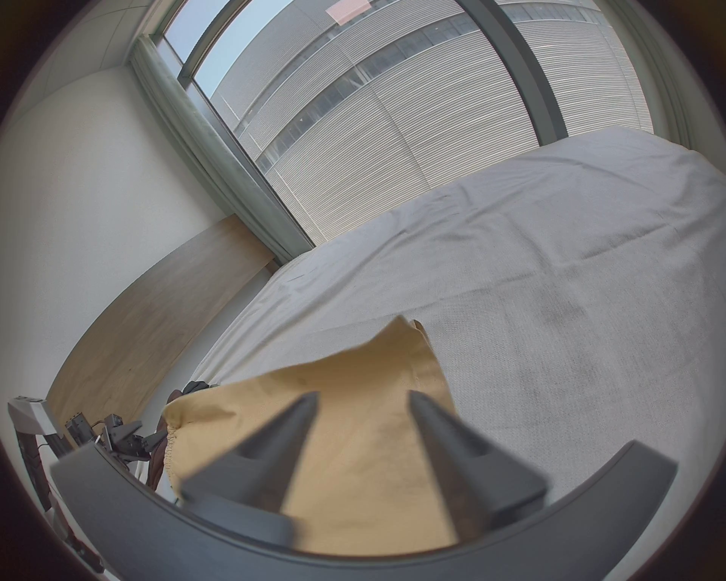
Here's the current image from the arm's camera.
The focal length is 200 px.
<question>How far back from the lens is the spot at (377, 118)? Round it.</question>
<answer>71 centimetres</answer>
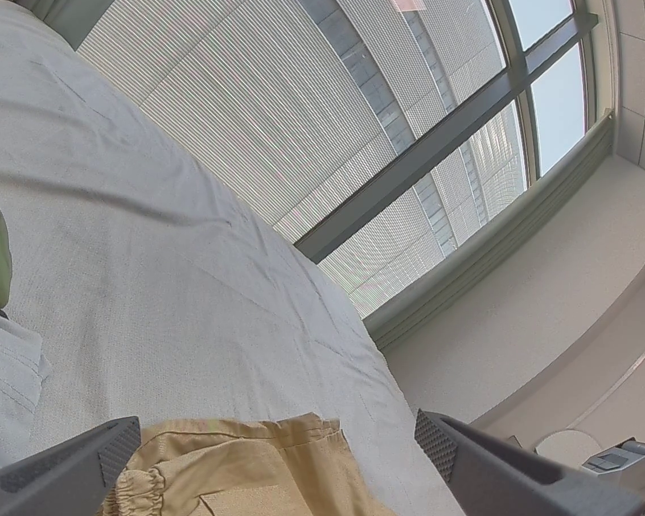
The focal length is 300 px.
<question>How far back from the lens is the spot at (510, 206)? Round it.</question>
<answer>187 centimetres</answer>
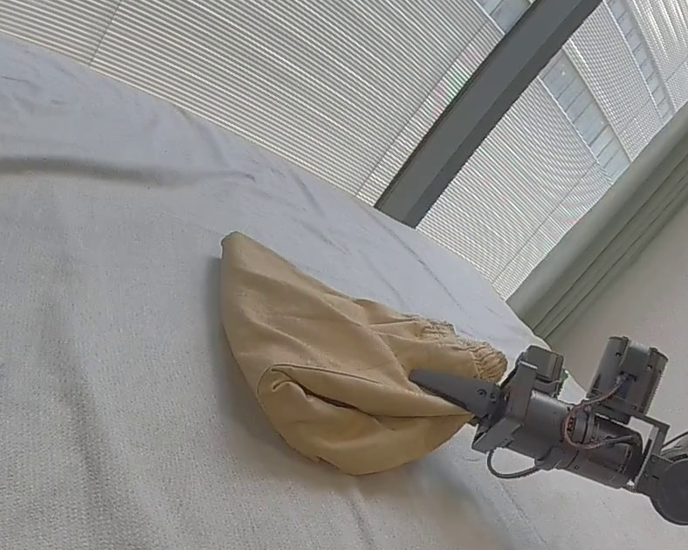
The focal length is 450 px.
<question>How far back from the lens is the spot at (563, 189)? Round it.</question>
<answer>173 centimetres</answer>
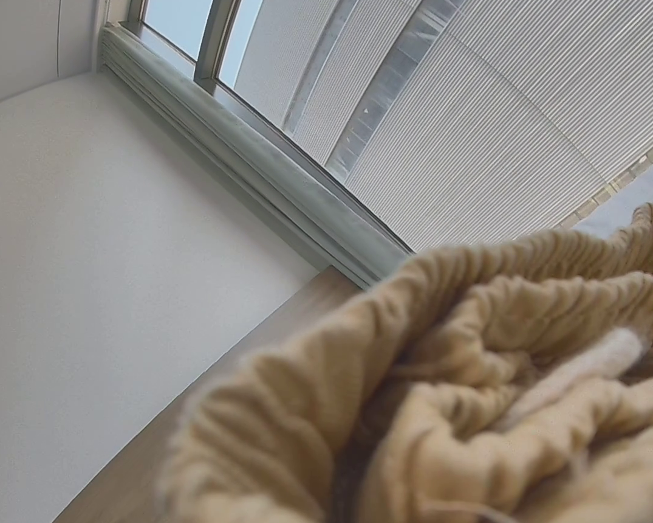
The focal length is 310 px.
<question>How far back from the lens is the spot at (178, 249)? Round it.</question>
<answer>122 centimetres</answer>
